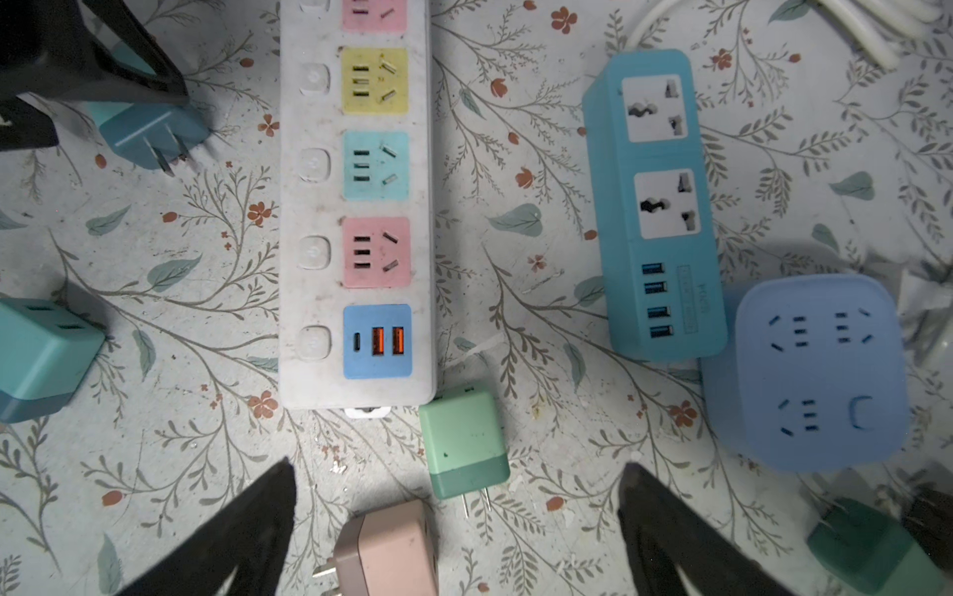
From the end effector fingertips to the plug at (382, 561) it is 4.4 in.
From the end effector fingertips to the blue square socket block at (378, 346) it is 3.5 in.
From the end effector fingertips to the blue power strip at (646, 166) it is 6.9 in.
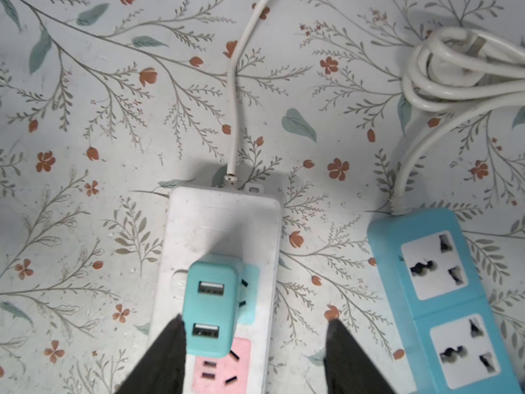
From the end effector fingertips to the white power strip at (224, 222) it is 3.8 in.
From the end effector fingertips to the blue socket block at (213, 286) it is 1.9 in.
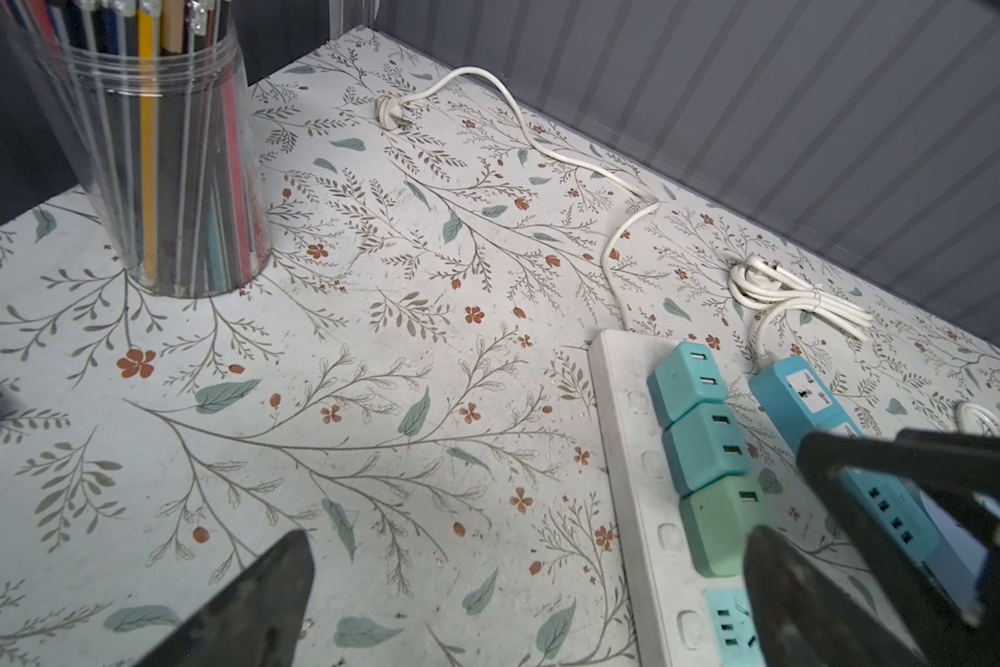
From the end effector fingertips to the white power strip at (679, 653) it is 7.7 in.
